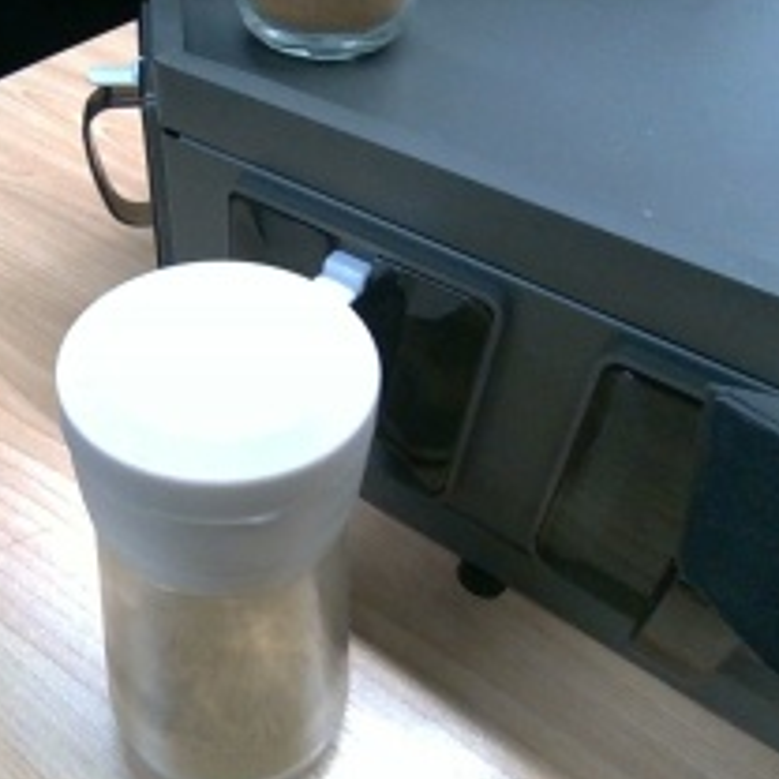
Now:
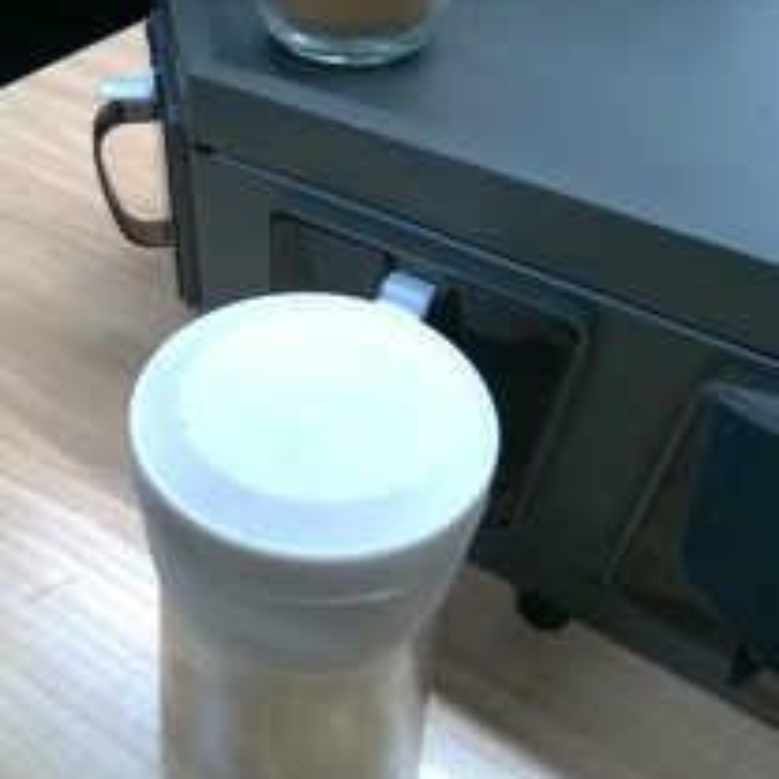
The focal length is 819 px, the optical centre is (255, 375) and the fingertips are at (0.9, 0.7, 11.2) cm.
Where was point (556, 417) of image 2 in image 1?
[478, 391]
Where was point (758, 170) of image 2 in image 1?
[687, 169]
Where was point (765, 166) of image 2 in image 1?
[694, 166]
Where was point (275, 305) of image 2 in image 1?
[206, 270]
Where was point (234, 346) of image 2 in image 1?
[150, 305]
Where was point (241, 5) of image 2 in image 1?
[222, 0]
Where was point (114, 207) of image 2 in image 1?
[101, 187]
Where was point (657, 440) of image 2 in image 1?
[564, 413]
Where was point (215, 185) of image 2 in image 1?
[182, 166]
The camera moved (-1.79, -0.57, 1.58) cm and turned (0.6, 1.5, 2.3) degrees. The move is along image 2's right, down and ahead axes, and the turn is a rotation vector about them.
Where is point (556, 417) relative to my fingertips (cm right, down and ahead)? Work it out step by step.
In image 1: (478, 391)
Lens distortion: small
With the camera's turn undone = (478, 391) rotated by (-0.6, -1.5, -2.3) degrees = (456, 391)
Disparity in x = 456 - 556 = -100 px
Pixels from centre = 456 - 255 = 201 px
Depth = (focal length * move right - pixels from centre * move ahead) / disparity = (819 * (-1.79) - 201 * 1.58) / (-100) = (-1466.01 - 317.58) / (-100) = -1783.59 / (-100) = 17.8 cm
Right of the camera = (x - centre x) * depth / focal length = (556 - 255) * 17.8 / 819 = 6.5 cm
Down from the camera = (y - centre y) * depth / focal length = (417 - 375) * 17.8 / 819 = 0.9 cm
From the fingertips = (right, down, depth) - fingertips = (6.5, 0.9, 17.8) - (0.9, 0.7, 11.2) = (5.6, 0.2, 6.6) cm
Would closing now pinch that exact spot? no
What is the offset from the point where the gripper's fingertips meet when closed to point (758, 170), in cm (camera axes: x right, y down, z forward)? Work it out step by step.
In image 1: (687, 169)
Lens distortion: small
With the camera's turn undone = (687, 169) rotated by (-0.6, -1.5, -2.3) degrees = (651, 164)
Disparity in x = 651 - 758 = -107 px
Pixels from centre = 651 - 255 = 396 px
Depth = (focal length * move right - pixels from centre * move ahead) / disparity = (819 * (-1.79) - 396 * 1.58) / (-107) = (-1466.01 - 625.68) / (-107) = -2091.69 / (-107) = 19.5 cm
Right of the camera ~ 12.1 cm
Down from the camera ~ -5.0 cm
From the fingertips = (right, down, depth) - fingertips = (12.1, -5.0, 19.5) - (0.9, 0.7, 11.2) = (11.2, -5.7, 8.3) cm
Would closing now pinch that exact spot? no
